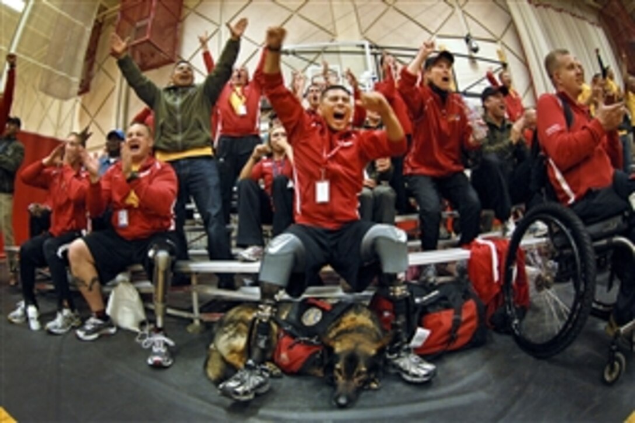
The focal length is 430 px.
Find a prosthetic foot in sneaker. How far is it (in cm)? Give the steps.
Position in the image: (246, 383)
Edge pixels: (222, 394), (268, 373)
Apparent size = √((268 - 222)² + (394 - 373)²) = 51 px
Real size ≈ 20.8 cm
Depth = focal length × real size / apparent size = 430 × 20.8 / 51 = 175.4 cm
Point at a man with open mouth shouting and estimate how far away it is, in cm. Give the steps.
Position in the image: (327, 217)
Edge pixels: (267, 388), (284, 30)
Apparent size = √((284 - 267)² + (388 - 30)²) = 358 px
Real size ≈ 172.9 cm
Depth = focal length × real size / apparent size = 430 × 172.9 / 358 = 207.7 cm
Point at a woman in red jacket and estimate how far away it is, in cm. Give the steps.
Position in the image: (58, 233)
Edge pixels: (39, 328), (73, 132)
Apparent size = √((73 - 39)² + (328 - 132)²) = 199 px
Real size ≈ 133.1 cm
Depth = focal length × real size / apparent size = 430 × 133.1 / 199 = 287.6 cm
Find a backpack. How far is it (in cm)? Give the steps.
Position in the image: (438, 317)
Edge pixels: (369, 307), (484, 323)
Apparent size = √((484 - 369)² + (323 - 307)²) = 116 px
Real size ≈ 56.5 cm
Depth = focal length × real size / apparent size = 430 × 56.5 / 116 = 209.4 cm
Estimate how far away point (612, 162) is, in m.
1.936
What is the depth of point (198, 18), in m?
2.736
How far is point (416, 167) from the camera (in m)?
2.713
